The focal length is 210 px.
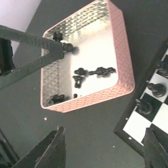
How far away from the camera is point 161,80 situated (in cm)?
28.7

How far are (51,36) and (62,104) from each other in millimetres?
172

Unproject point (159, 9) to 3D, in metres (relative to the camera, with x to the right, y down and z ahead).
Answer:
(0.127, -0.124, 0.333)

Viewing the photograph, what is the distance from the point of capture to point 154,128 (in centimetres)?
28.1

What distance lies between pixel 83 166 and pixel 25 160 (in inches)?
12.49

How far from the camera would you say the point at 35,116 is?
0.481 meters

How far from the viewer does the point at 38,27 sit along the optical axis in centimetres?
57.6

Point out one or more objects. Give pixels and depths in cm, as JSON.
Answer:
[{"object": "pink-rimmed tin", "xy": [118, 53], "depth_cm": 31.7}]

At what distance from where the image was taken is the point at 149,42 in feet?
1.093

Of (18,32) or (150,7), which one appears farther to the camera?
(150,7)

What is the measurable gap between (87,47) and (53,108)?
0.454ft

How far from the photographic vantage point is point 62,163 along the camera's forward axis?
0.314 ft

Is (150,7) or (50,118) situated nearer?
(150,7)

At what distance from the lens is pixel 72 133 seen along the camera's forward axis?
1.301ft

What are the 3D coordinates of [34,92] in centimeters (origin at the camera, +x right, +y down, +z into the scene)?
(-11.6, 1.9, 50.6)

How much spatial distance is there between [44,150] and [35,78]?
18.09 inches

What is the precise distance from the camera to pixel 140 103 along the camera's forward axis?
10.92 inches

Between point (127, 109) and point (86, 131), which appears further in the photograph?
point (86, 131)
